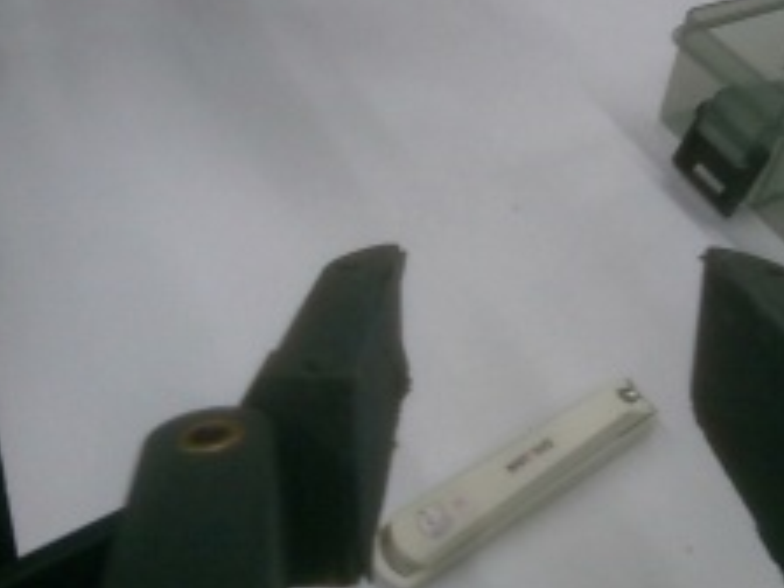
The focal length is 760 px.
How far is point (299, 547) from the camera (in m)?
0.073
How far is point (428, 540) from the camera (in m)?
0.159
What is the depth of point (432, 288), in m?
0.207
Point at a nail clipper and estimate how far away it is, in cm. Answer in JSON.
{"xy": [512, 484], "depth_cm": 16.3}
